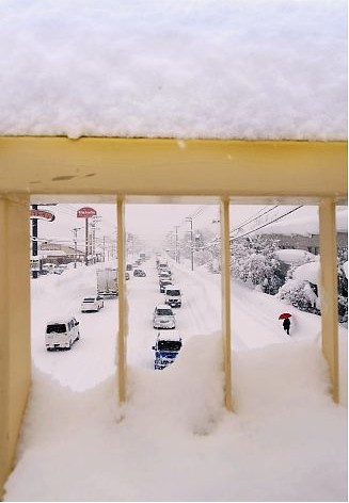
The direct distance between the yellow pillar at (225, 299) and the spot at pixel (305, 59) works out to 332 millimetres.
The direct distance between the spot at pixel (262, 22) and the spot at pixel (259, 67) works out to 62 millimetres.
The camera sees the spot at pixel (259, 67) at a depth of 608 millimetres.
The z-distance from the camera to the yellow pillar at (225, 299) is 618 millimetres.
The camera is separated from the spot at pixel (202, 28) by 613 millimetres.
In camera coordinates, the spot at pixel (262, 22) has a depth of 615 millimetres.
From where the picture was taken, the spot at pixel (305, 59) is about 610 millimetres away.
